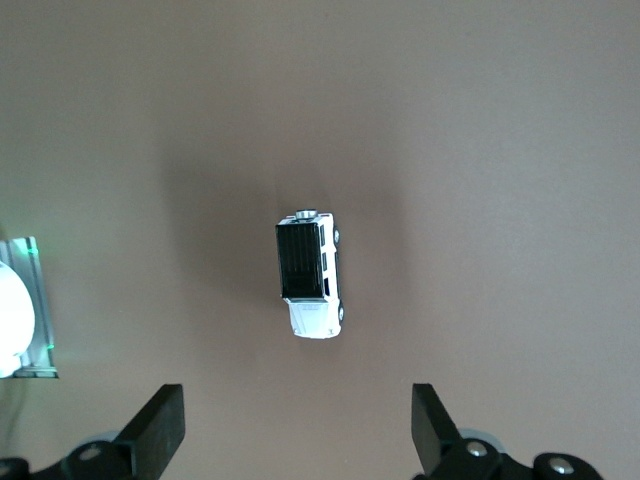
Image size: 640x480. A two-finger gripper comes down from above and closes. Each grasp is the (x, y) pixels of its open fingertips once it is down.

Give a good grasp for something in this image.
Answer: [[276, 279], [351, 277]]

